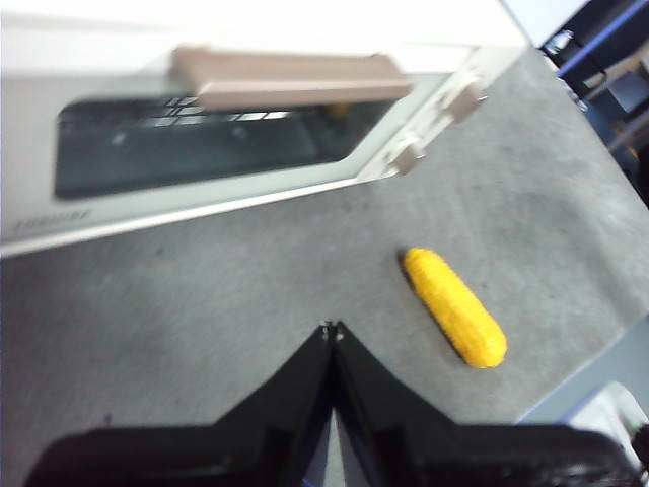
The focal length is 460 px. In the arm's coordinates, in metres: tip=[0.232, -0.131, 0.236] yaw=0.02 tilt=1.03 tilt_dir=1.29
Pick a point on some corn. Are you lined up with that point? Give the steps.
Corn: pixel (452, 307)
Spot straight below the gripper: (177, 474)
Gap right in the picture: about 0.218 m
Gap up in the picture: about 0.150 m
Picture right, in the arm's axes = (cos(yaw), sin(yaw)) = (cos(0.02), sin(0.02)) = (1.000, 0.020)
Picture up, in the arm's axes = (-sin(yaw), cos(yaw)) = (-0.020, 1.000)
Move = gap right * picture right + gap up * picture up = 0.218 * (1.000, 0.020) + 0.150 * (-0.020, 1.000) = (0.215, 0.154) m
Goal = tip + move = (0.232, -0.131) + (0.215, 0.154) = (0.447, 0.023) m
Length of the move = sqrt(0.215^2 + 0.154^2) = 0.264 m
Lined up (within 0.02 m)? 0.264 >= 0.02, so no
